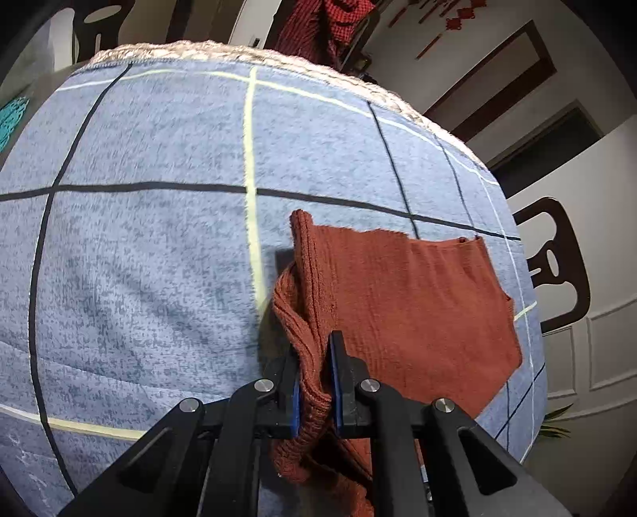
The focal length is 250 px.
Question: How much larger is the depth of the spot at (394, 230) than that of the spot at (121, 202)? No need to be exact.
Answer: roughly 101 millimeters

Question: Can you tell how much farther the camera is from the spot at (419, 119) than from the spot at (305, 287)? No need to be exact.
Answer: roughly 254 millimeters

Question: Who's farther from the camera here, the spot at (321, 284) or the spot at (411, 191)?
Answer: the spot at (411, 191)

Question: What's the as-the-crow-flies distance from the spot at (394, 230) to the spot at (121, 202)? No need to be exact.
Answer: roughly 223 millimeters

